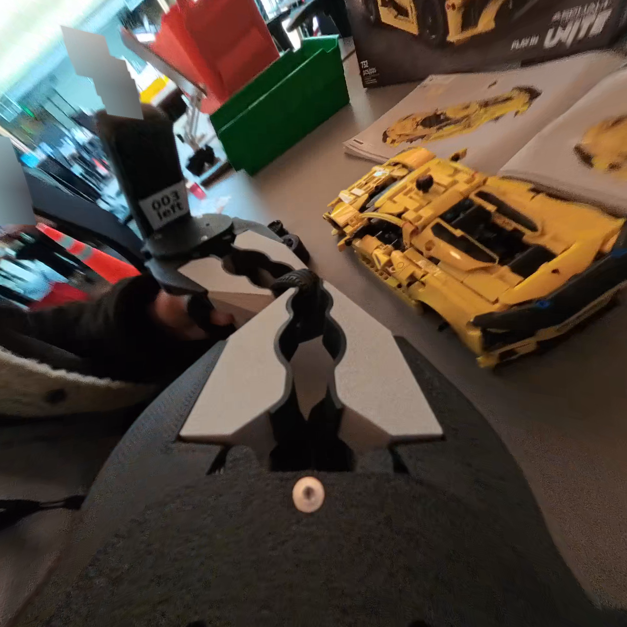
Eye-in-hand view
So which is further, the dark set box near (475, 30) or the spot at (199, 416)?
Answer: dark set box near (475, 30)
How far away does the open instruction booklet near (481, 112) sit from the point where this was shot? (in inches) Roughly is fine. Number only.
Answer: 13
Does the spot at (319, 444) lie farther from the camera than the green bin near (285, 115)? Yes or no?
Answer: no
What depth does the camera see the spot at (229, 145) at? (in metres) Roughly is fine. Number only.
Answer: 0.52
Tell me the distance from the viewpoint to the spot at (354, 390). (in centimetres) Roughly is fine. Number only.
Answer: 8
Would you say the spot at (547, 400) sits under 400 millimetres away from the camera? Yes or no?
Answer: yes
